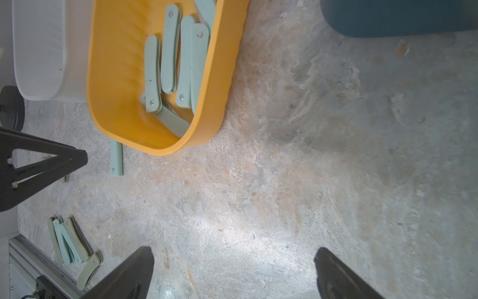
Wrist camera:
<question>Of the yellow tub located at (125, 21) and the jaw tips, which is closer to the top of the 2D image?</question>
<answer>the yellow tub located at (125, 21)</answer>
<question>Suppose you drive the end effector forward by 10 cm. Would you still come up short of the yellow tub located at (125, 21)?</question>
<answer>yes</answer>
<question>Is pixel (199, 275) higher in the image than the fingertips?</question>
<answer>no</answer>
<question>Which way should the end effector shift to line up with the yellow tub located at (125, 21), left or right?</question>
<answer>left</answer>
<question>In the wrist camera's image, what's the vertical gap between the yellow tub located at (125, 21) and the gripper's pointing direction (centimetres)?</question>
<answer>up 13.6 cm</answer>
